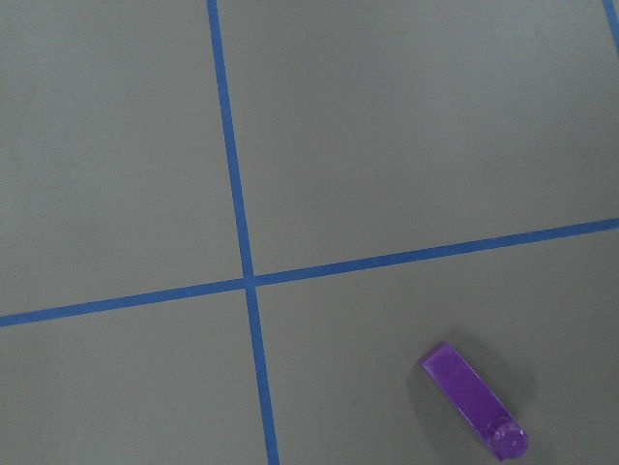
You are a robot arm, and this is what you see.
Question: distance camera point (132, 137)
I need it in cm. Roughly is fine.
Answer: around 44cm

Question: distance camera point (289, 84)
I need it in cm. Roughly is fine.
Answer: around 45cm

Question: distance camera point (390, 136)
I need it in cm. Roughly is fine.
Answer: around 44cm

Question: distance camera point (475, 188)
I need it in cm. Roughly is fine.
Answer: around 43cm

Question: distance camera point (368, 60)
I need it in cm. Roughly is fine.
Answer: around 45cm

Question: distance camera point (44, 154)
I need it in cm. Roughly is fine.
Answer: around 44cm

